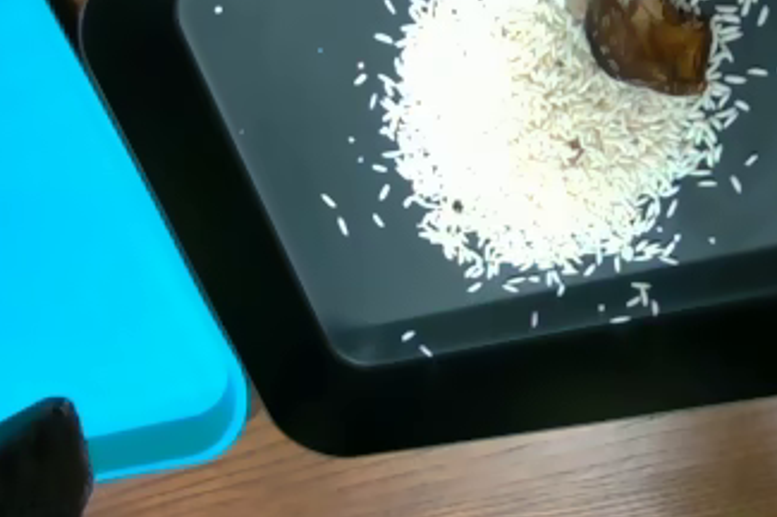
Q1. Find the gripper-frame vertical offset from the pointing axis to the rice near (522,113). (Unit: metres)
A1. Down: 0.022 metres.

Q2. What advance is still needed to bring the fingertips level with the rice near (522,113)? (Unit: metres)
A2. 0.169 metres.

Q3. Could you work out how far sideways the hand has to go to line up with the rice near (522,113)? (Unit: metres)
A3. Right: 0.025 metres.

